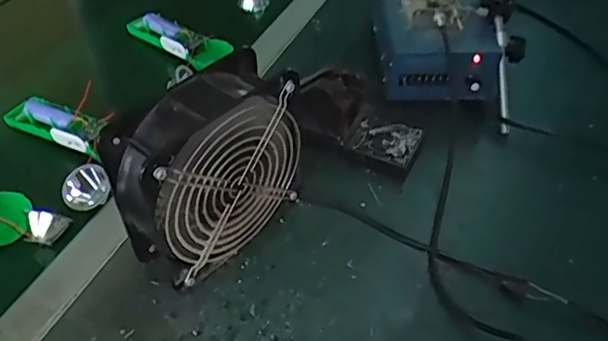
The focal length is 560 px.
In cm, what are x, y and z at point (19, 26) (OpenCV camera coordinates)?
(-39.6, -20.1, 78.6)

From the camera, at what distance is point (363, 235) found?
0.48m

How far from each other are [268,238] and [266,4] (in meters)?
0.29

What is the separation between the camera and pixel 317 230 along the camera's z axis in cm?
47.8

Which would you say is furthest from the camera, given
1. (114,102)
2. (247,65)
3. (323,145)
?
(114,102)

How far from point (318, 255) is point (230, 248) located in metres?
0.07

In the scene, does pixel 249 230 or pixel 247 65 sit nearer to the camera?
pixel 247 65

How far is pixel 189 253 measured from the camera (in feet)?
1.38

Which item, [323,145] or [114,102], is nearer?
[323,145]

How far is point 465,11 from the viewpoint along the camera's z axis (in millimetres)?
441

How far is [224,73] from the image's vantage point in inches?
15.67

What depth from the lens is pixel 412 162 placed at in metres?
0.51

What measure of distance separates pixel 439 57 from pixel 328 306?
0.22m

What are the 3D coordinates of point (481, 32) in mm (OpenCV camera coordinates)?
(142, -111, 453)

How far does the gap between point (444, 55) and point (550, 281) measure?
0.860 ft

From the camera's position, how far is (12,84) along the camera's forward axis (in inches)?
32.42

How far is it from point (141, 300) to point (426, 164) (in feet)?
0.89

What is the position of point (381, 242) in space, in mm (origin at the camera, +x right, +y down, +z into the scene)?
(65, 61, 473)

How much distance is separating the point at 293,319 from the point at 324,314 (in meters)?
0.02

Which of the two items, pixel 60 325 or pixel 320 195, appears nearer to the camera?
pixel 60 325

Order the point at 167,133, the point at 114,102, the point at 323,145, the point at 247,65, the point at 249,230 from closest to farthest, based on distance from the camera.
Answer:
the point at 167,133
the point at 247,65
the point at 249,230
the point at 323,145
the point at 114,102

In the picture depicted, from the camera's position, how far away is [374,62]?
0.54m

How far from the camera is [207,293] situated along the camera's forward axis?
0.44 meters
